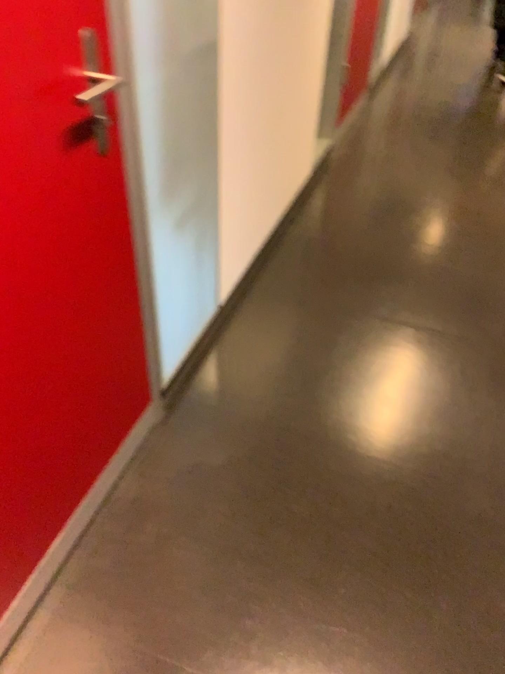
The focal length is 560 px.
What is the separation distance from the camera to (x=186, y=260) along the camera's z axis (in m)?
1.74

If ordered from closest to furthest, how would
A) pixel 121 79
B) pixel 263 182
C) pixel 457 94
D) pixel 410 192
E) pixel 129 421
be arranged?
1. pixel 121 79
2. pixel 129 421
3. pixel 263 182
4. pixel 410 192
5. pixel 457 94

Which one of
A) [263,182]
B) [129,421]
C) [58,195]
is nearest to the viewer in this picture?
[58,195]

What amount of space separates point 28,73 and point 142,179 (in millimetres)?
444

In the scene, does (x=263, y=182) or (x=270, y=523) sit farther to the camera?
(x=263, y=182)

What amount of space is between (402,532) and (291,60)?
1.80m

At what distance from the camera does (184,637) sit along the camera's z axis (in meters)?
1.31

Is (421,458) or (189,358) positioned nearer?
(421,458)

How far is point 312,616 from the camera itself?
1.36m

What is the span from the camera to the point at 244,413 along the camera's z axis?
184cm

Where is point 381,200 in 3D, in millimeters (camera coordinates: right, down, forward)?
(696, -694, 3016)

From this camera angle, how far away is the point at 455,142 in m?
3.72

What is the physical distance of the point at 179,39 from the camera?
4.37ft

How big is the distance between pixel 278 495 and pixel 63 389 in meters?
0.71

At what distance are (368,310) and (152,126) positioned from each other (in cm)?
126

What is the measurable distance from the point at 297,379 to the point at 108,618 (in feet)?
3.13

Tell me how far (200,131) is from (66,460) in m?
0.95

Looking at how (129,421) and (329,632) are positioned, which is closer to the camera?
(329,632)

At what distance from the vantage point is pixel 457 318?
7.43 feet

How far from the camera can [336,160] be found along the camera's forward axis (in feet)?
11.1

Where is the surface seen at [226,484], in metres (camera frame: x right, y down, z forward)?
(-0.07, 0.45, 1.63)

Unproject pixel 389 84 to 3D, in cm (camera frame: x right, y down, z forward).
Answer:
(113, -201, 461)

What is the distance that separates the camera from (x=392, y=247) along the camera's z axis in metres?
2.65
